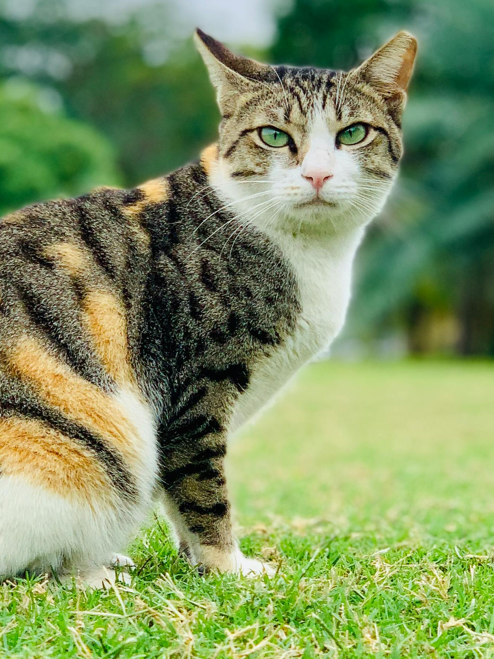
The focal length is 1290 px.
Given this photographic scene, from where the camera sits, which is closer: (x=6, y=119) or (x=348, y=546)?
(x=348, y=546)

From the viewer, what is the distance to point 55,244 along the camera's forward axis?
3.30 meters

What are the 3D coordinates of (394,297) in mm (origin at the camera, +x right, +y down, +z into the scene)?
(2187, -482, 19136)

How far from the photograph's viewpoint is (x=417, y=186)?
64.9 feet

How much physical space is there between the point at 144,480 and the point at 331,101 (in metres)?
1.18

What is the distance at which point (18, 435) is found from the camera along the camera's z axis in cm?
291

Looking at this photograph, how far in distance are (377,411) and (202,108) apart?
948 inches

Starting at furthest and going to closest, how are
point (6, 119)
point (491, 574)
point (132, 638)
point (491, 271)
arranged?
point (6, 119)
point (491, 271)
point (491, 574)
point (132, 638)

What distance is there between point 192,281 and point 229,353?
0.70 feet

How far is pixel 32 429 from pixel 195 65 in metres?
32.6

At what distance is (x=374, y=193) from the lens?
11.9 ft

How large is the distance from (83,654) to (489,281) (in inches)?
747

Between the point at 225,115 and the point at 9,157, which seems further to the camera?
the point at 9,157

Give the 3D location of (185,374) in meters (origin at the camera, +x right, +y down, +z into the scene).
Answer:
(-0.15, 0.11, 3.25)

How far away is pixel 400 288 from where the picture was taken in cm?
1904

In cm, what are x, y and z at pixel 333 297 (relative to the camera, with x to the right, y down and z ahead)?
(24, -9, 351)

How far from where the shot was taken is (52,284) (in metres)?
3.18

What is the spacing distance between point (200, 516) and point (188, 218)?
812 mm

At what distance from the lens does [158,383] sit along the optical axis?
10.6 feet

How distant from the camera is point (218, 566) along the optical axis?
10.7 feet

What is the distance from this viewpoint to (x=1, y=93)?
27.0 meters

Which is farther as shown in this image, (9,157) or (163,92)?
(163,92)

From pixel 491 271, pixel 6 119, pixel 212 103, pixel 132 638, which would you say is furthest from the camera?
pixel 212 103
